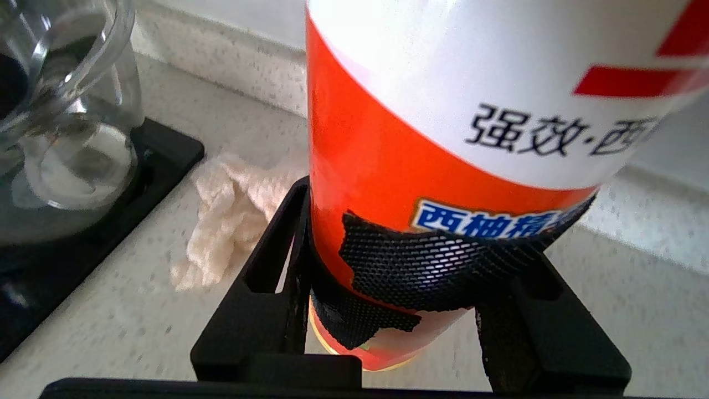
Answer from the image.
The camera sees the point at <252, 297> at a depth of 8 cm.
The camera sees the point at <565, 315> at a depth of 8 cm.
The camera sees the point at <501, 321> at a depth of 9 cm.
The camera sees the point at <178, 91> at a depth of 26 cm.
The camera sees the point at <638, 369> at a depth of 17 cm.
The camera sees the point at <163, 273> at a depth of 18 cm.
